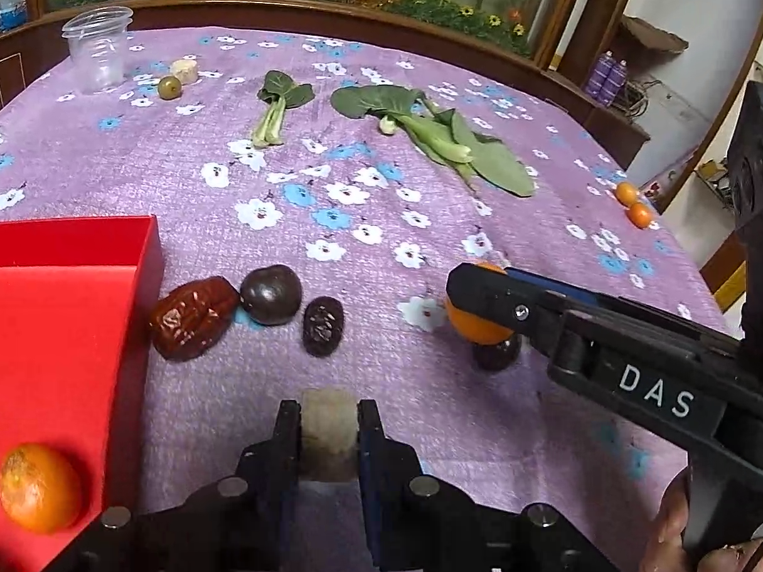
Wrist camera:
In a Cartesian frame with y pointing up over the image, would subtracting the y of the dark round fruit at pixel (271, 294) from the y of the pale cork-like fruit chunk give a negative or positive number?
negative
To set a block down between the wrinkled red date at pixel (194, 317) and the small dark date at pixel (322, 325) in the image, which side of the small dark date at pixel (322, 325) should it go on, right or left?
left
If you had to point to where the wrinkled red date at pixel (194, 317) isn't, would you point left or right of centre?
right
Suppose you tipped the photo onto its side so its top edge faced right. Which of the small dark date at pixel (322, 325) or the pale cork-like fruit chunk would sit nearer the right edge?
the small dark date
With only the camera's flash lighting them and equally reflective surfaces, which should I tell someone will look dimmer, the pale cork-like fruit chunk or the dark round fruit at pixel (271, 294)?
the dark round fruit
